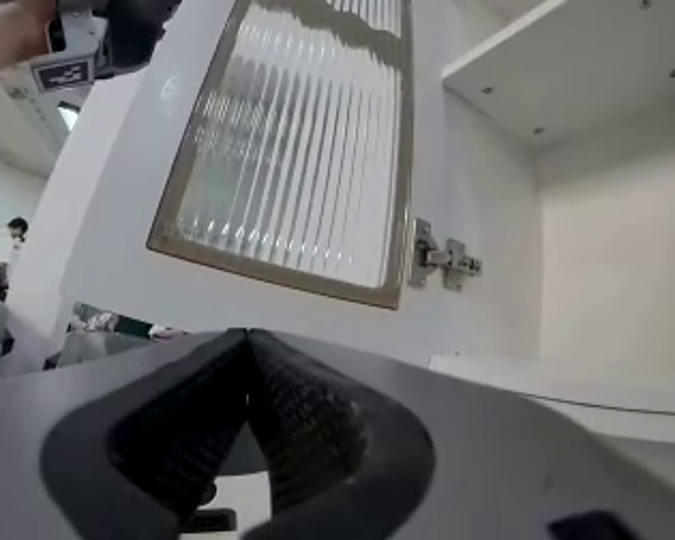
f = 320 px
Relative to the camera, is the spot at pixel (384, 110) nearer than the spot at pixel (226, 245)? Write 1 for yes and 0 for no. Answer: 0
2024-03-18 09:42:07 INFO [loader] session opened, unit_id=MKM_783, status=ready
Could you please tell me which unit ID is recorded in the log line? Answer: The unit ID is MKM_783.
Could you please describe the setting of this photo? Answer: It is an indoor scene at an open white cabinet, with part of a room visible behind it.
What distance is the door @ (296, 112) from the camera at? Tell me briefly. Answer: It's roughly 25.0 centimeters from the lens.
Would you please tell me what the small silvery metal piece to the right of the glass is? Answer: It is a metal hinge.
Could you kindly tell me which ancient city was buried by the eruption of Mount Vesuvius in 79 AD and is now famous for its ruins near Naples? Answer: That city was Pompeii.
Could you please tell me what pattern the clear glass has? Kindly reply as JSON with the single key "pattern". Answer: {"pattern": "vertical ribs"}
